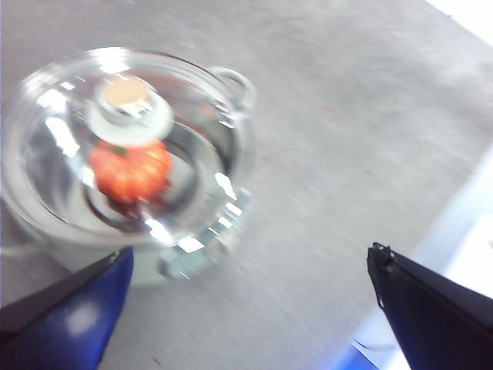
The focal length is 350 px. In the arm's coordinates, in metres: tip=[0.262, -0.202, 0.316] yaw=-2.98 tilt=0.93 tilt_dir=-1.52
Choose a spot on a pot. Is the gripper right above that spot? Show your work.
Pot: pixel (192, 254)
Spot straight below the gripper: (213, 355)
Error right in the image ≈ -0.030 m
Error up in the image ≈ 0.079 m
Image right, in the arm's axes = (cos(yaw), sin(yaw)) = (cos(-2.98), sin(-2.98)) = (-0.987, -0.161)
Image up, in the arm's axes = (-sin(yaw), cos(yaw)) = (0.161, -0.987)
Move = error right · image right + error up · image up = -0.030 · (-0.987, -0.161) + 0.079 · (0.161, -0.987) = (0.042, -0.073) m
Goal = tip + move = (0.262, -0.202) + (0.042, -0.073) = (0.304, -0.275) m
Length of the move = √(0.042² + (-0.073)²) = 0.084 m
Lined up (within 0.02 m)? 0.084 ≥ 0.02, so no
